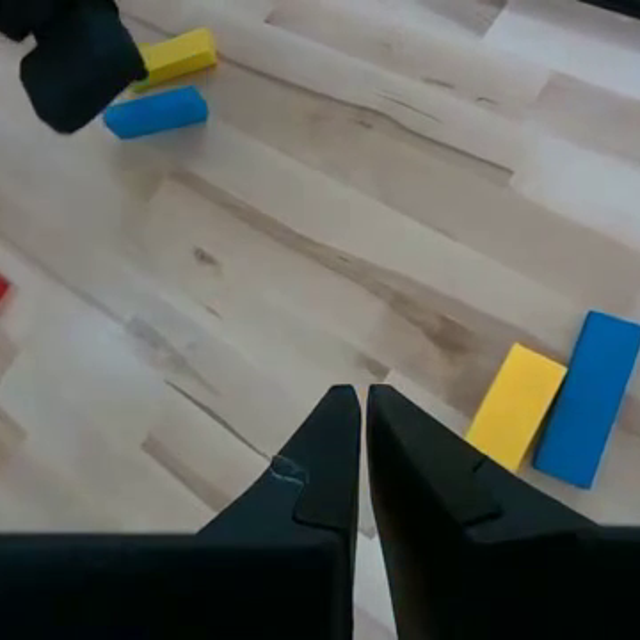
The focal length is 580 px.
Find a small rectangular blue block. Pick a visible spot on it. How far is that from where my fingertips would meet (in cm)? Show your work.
Where the fingertips would meet: pixel (374, 415), depth ≈ 10.9 cm
Small rectangular blue block: pixel (601, 363), depth ≈ 30.1 cm
Ahead = object depth − fingertip depth = 30.1 − 10.9 = 19.2 cm
Right of the fingertips ≈ 13.8 cm
Down from the fingertips ≈ 0.6 cm
Total distance = √(ahead² + right² + down²) = √(19.2² + 13.8² + 0.6²) = 23.7 cm
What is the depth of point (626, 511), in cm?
29.3
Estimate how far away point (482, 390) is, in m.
0.329
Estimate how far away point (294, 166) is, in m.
0.404
